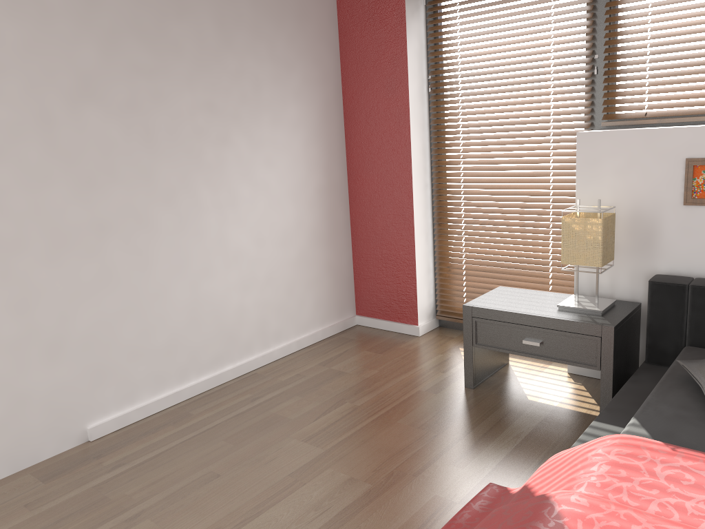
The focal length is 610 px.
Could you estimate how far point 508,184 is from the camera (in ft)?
11.3

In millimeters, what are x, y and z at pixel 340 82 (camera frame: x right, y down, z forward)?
(-75, -1132, 3795)

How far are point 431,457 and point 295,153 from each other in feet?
6.30

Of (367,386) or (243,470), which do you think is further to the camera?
(367,386)

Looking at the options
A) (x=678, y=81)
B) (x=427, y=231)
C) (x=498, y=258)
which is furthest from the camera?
(x=427, y=231)

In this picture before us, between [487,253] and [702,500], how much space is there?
221 cm

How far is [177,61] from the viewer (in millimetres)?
2893

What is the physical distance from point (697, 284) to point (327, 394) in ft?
5.66

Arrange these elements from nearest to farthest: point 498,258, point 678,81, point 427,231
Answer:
point 678,81, point 498,258, point 427,231

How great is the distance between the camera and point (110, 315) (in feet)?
8.99

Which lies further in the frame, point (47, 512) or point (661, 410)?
point (47, 512)

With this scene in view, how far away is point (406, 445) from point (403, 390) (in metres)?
0.55

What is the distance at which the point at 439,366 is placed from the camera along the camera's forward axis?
3309 mm

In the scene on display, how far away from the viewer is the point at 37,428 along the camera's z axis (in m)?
2.53

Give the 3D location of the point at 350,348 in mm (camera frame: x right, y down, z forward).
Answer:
(-10, 503, 3669)

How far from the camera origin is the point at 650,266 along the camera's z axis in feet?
9.11

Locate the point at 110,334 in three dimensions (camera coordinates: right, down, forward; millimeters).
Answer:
(-1089, 314, 2746)

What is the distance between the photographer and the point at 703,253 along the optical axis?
2630 millimetres

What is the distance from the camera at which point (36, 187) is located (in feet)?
8.02

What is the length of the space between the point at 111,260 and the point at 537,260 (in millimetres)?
2225

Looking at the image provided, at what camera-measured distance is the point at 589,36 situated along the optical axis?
3.01 m

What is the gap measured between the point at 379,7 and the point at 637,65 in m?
1.45
